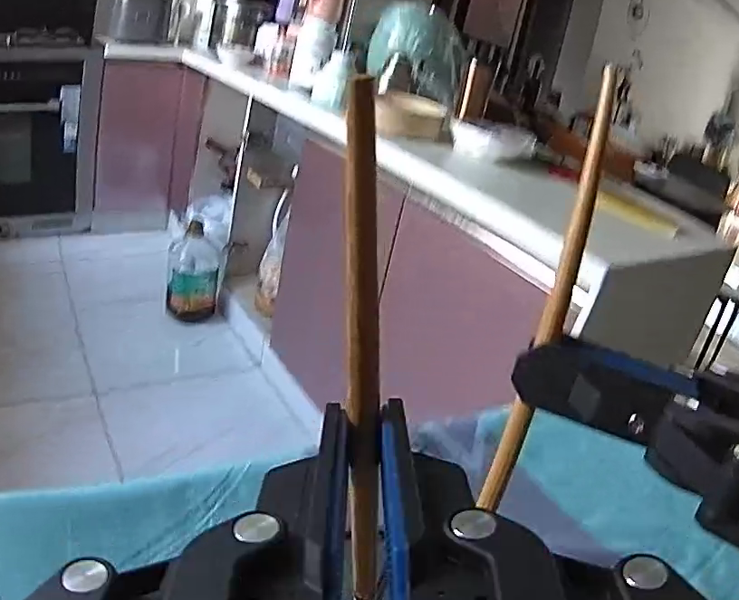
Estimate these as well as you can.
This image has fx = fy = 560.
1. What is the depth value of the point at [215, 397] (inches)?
roughly 58.8 inches
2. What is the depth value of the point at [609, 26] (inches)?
roughly 152.6 inches
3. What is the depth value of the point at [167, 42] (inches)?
roughly 79.5 inches
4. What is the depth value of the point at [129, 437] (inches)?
roughly 50.4 inches
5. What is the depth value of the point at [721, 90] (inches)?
roughly 194.0 inches
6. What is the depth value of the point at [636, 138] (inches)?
roughly 82.2 inches
